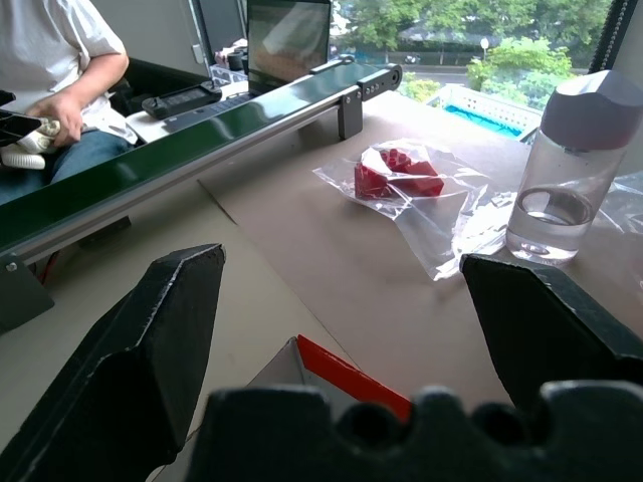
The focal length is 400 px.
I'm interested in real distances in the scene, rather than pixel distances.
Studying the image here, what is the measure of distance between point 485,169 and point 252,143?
271 mm

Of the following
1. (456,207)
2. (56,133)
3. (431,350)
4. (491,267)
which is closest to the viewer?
(491,267)

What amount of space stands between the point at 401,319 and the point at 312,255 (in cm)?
10.6

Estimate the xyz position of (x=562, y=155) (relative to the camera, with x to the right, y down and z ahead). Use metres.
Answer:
(0.174, -0.062, 0.282)

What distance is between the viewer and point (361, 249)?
13.89 inches

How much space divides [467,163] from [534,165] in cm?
16.9

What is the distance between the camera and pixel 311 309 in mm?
311

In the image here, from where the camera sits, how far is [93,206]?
36.5 centimetres

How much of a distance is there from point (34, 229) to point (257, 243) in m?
0.19

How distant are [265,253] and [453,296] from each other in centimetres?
17.2

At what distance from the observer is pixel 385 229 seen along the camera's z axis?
369 mm

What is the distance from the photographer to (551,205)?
309 mm

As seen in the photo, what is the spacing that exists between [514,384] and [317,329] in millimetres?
224

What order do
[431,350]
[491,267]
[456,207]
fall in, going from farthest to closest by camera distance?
[456,207], [431,350], [491,267]

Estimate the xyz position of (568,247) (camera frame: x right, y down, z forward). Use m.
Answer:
(0.196, 0.005, 0.311)

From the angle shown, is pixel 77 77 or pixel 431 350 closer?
pixel 431 350

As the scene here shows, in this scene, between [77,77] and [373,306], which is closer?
[373,306]

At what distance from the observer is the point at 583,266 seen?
0.32 metres

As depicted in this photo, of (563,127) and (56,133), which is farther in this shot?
(56,133)

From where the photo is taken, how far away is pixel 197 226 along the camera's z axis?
1.386ft

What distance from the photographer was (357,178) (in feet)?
1.36

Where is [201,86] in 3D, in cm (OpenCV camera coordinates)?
(-30.4, -40.0, 102.4)

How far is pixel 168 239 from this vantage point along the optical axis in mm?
410
